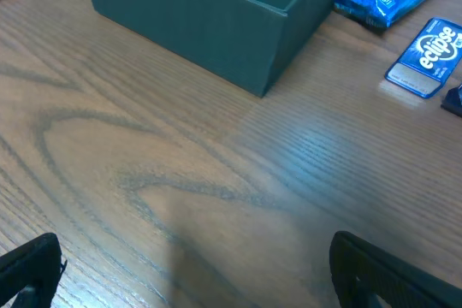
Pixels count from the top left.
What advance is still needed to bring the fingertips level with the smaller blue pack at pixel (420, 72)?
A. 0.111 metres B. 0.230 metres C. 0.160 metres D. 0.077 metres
C
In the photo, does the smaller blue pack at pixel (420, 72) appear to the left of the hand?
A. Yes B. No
B
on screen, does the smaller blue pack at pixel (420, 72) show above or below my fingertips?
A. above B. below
A
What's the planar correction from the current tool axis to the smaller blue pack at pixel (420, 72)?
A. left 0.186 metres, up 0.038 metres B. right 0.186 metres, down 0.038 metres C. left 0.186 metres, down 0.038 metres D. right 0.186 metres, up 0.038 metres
D
